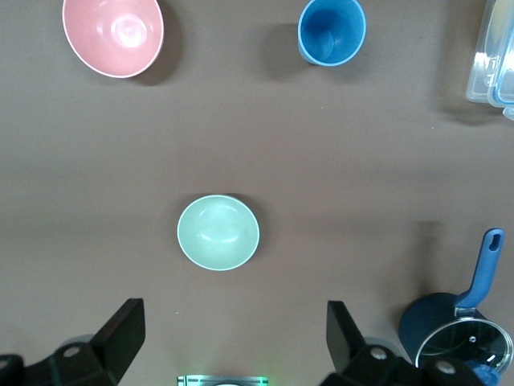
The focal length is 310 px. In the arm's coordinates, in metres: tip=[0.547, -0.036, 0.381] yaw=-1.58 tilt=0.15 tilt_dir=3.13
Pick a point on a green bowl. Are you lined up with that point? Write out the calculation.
Green bowl: at (217, 228)
Going straight down, the gripper lands at: (250, 169)
Gap right in the picture ≈ -0.062 m
Gap up in the picture ≈ -0.107 m
Picture right, in the arm's axes = (cos(yaw), sin(yaw)) = (cos(-1.58), sin(-1.58)) = (-0.009, -1.000)
Picture up, in the arm's axes = (-sin(yaw), cos(yaw)) = (1.000, -0.009)
Move = gap right × picture right + gap up × picture up = -0.062 × (-0.009, -1.000) + (-0.107) × (1.000, -0.009) = (-0.106, 0.063) m
Goal = tip + move = (0.547, -0.036) + (-0.106, 0.063) = (0.441, 0.027) m
Distance to move = √((-0.106)² + 0.063²) = 0.123 m
Lined up (within 0.02 m)? 0.123 ≥ 0.02, so no
